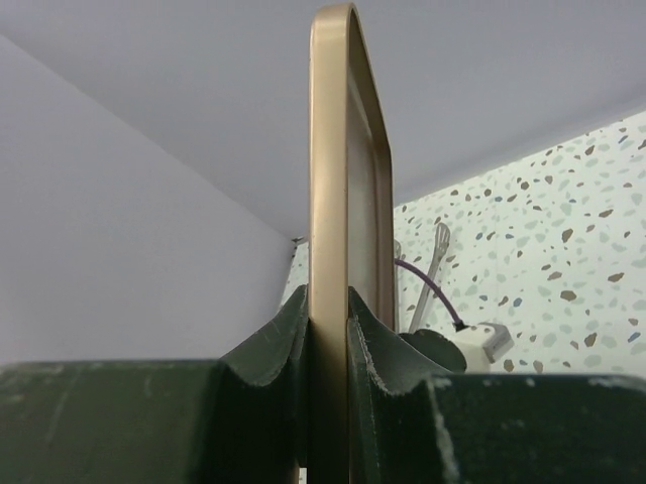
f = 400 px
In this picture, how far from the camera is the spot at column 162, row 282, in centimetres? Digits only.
91.3
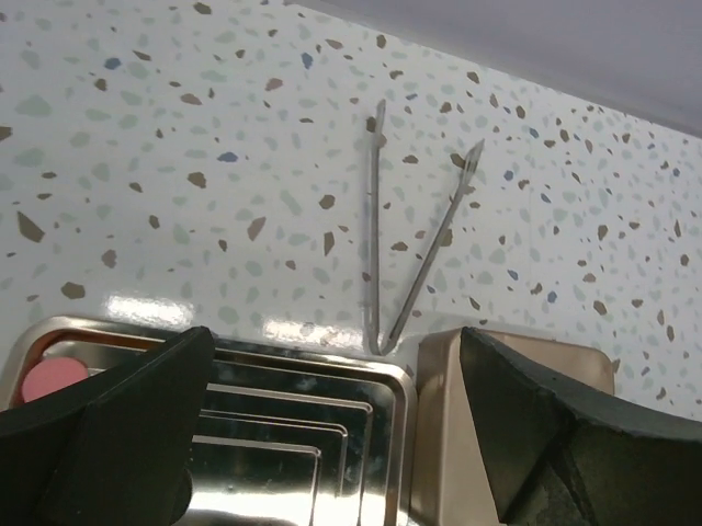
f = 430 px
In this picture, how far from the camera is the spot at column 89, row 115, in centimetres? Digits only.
40.4
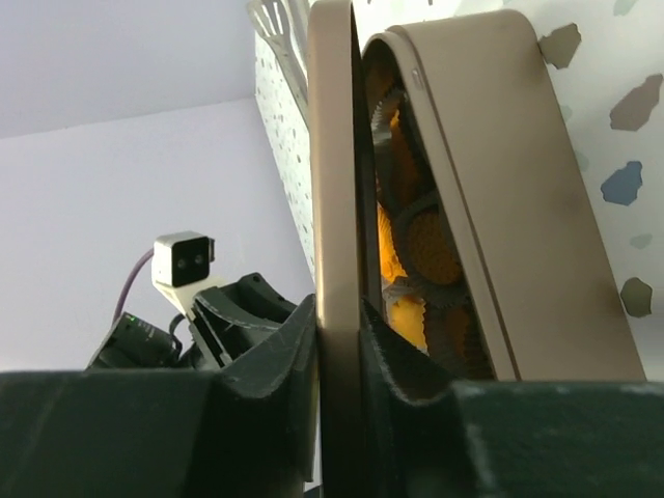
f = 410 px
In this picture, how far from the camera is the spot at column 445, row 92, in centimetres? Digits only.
14.7
